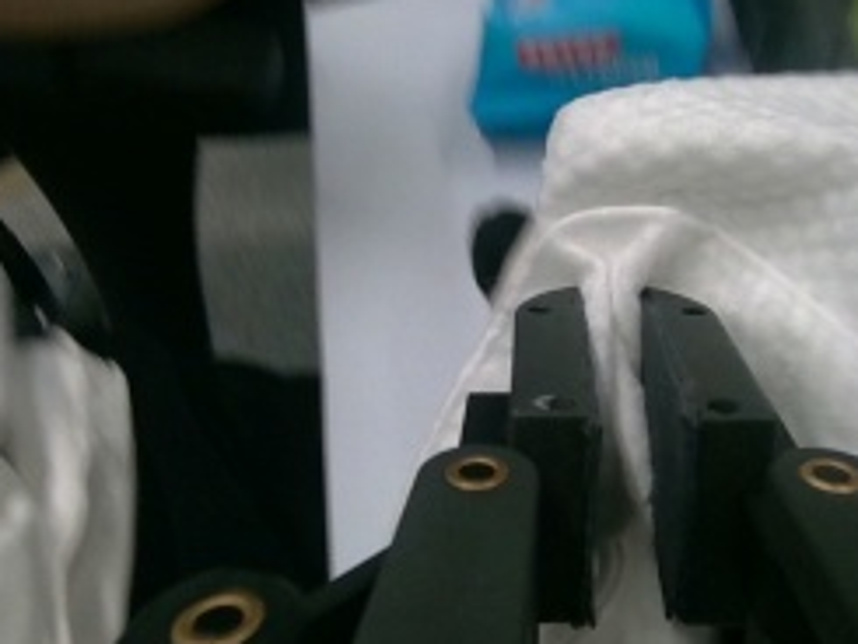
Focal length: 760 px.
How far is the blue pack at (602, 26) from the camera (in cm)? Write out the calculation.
True size: about 10.5 cm
Opposite edges: (489, 12), (708, 40)
Apparent size = sqrt((708 - 489)^2 + (40 - 12)^2) = 221 px
Distance = focal length * true size / apparent size = 760 * 10.5 / 221 = 36.1 cm
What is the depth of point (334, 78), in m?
0.469
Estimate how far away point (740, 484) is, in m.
0.073
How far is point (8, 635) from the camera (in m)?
0.250
